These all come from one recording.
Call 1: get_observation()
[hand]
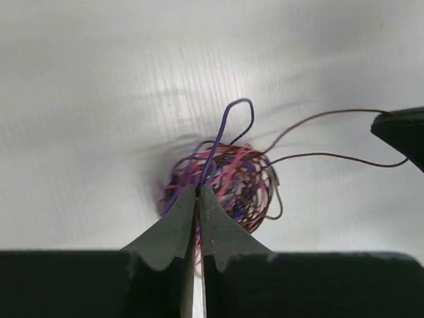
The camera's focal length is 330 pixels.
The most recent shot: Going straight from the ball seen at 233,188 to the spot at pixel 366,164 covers 0.14 meters.
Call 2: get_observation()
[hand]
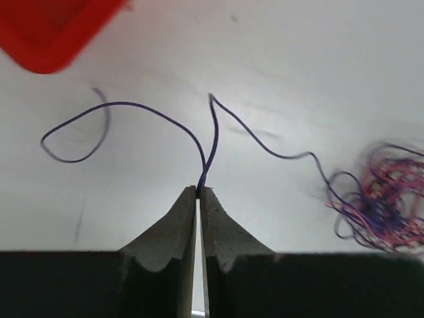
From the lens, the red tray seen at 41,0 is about 0.24 meters away.
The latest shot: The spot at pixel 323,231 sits 0.32 meters from the camera.
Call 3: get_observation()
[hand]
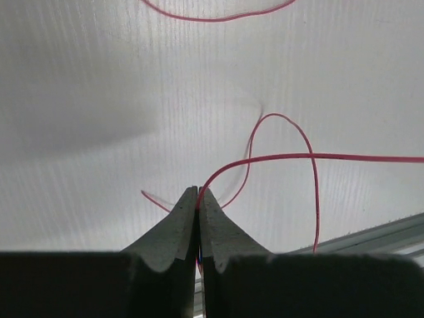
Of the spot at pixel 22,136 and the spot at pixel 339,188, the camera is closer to the spot at pixel 22,136.
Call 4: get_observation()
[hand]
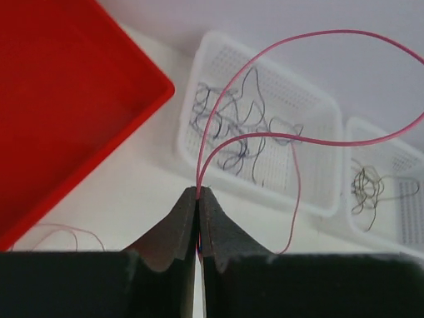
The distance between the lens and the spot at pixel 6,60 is 0.49 meters.
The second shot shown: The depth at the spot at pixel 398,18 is 0.29 meters.
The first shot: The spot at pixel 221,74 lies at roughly 0.26 meters from the camera.
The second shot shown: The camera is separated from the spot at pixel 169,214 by 0.11 meters.
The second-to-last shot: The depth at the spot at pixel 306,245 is 0.28 meters.
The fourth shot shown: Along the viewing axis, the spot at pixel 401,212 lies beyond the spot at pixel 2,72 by 0.40 meters.
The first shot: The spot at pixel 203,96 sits 0.26 meters from the camera.
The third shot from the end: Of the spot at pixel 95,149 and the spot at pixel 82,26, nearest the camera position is the spot at pixel 82,26.
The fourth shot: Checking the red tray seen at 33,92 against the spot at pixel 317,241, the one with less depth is the red tray seen at 33,92.
